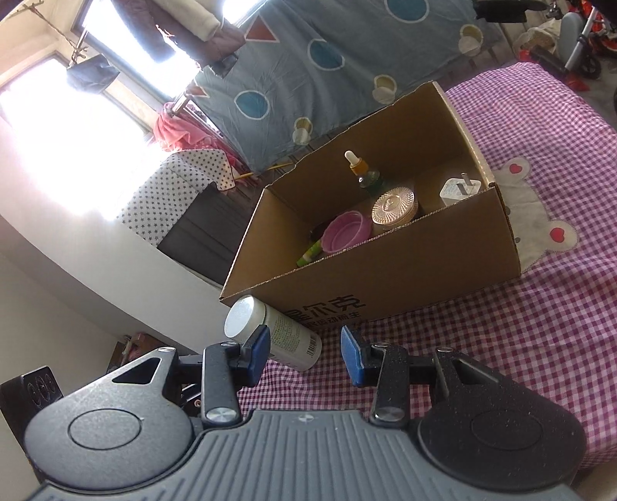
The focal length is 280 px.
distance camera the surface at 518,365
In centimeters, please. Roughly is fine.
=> About 16 cm.
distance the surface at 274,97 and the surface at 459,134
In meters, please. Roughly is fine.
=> About 1.44 m.
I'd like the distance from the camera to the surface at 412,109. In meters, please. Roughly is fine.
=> About 0.30 m.
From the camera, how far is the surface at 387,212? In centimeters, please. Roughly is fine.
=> About 31 cm.
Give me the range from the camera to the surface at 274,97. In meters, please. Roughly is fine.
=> About 1.45 m.
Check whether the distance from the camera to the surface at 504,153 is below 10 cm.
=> No.
